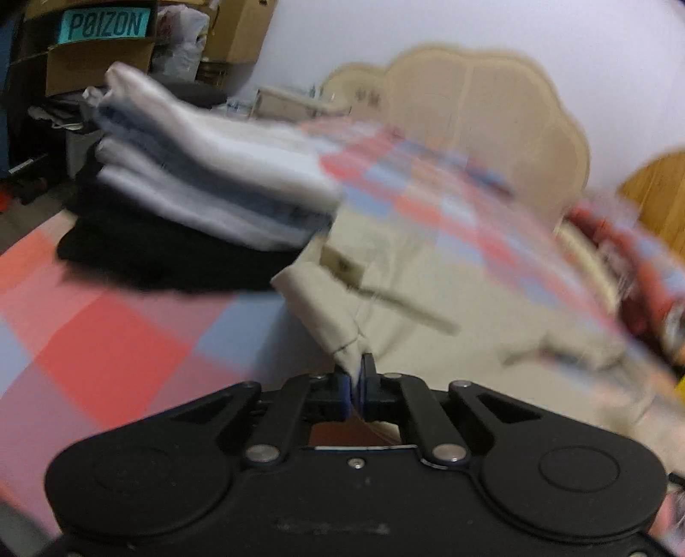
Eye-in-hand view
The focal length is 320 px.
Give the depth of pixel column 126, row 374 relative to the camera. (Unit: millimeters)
Somewhere near 196 millimeters.
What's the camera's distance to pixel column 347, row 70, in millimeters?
It's roughly 1556 millimeters from the lens.
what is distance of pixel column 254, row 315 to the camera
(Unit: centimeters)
28.9 centimeters.
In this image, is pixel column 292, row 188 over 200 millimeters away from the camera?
yes
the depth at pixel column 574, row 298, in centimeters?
Approximately 66.4 centimeters.
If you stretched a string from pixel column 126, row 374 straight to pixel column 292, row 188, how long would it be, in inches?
Approximately 9.0 inches.
